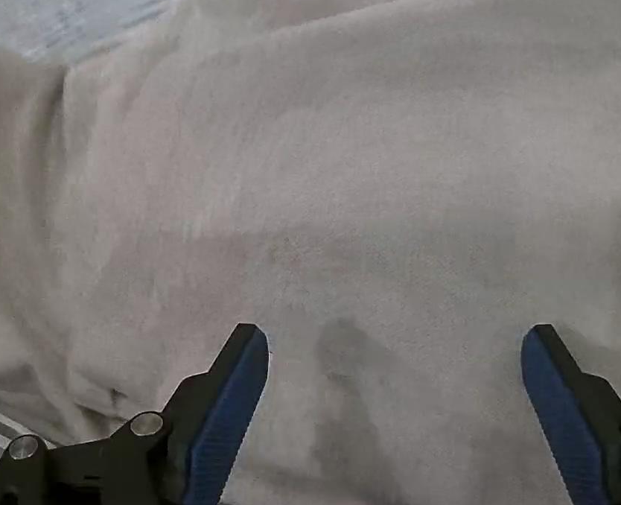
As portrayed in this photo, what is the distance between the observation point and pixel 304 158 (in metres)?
0.17

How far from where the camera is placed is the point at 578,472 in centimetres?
6.8

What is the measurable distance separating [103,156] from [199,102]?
0.230 ft

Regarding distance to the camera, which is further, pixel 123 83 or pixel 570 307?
pixel 123 83

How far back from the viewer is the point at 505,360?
5.01 inches

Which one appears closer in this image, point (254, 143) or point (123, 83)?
point (254, 143)

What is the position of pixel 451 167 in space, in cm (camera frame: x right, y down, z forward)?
(4.7, -2.8, 14.6)

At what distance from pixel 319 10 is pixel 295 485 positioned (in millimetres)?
197

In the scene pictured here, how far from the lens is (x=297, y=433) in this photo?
0.496ft

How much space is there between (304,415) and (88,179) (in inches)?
7.01

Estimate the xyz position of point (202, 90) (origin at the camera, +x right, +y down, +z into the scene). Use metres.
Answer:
(-0.055, -0.077, 0.211)

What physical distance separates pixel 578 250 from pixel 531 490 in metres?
0.08

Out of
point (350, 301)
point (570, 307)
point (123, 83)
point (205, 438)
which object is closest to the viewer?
point (205, 438)

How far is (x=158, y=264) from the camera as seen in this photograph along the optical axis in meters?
0.20

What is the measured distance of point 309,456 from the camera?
0.15m

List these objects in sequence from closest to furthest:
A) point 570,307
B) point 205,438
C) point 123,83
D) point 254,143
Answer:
point 205,438
point 570,307
point 254,143
point 123,83

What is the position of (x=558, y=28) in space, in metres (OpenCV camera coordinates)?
(0.092, -0.085, 0.141)

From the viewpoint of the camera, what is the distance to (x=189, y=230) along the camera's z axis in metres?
0.20

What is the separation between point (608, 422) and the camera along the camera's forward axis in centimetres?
6.8

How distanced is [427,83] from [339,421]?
0.412 ft

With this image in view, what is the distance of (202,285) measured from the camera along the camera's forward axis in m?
0.19

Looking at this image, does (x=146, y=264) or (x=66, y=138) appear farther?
(x=66, y=138)

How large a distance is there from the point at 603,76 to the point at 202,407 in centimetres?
16.5
